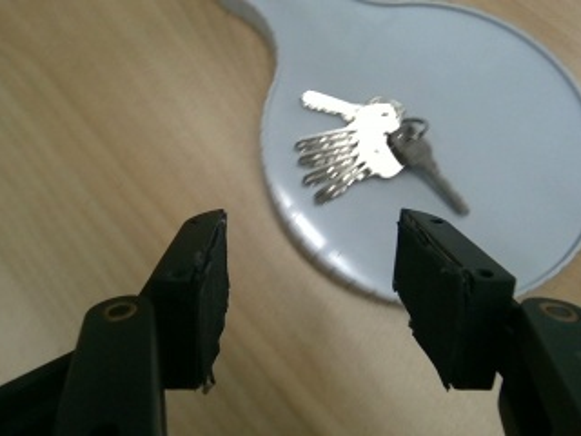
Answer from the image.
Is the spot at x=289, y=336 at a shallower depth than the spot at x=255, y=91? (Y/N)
Y
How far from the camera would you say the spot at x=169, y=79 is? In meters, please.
0.223
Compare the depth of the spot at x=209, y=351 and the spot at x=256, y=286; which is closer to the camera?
spot at x=209, y=351
